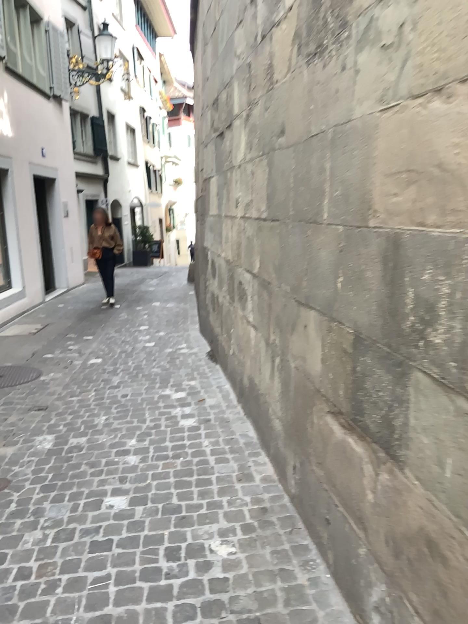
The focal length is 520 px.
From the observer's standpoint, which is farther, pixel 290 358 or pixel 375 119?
pixel 290 358

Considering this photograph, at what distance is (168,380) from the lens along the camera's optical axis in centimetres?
448

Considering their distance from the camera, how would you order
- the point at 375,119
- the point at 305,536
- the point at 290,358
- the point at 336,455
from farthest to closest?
the point at 290,358 > the point at 305,536 > the point at 336,455 > the point at 375,119

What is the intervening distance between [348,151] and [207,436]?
2.14m

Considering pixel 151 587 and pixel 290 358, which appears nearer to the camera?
pixel 151 587

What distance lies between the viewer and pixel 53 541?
7.77 ft

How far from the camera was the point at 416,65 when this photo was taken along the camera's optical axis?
139 cm

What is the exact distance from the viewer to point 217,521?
2447mm

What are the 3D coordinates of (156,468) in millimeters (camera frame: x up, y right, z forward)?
(-923, -436, 2957)

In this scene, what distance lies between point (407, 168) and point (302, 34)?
1.19m

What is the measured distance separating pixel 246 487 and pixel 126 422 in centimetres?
122

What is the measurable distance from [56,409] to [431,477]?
3217 millimetres

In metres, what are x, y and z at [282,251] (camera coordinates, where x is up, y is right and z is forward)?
(0.28, 0.25, 2.66)

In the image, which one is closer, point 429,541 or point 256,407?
point 429,541

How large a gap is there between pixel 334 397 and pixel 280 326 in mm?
777

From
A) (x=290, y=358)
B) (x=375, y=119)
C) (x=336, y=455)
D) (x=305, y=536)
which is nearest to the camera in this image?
(x=375, y=119)

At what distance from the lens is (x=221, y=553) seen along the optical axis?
2.22 meters

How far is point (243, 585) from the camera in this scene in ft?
6.65

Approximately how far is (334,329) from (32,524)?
5.67ft

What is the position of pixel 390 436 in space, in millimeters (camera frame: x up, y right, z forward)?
(-394, 472, 1568)

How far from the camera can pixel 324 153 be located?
2.06 m

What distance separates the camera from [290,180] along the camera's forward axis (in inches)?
99.3

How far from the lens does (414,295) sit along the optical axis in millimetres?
1413
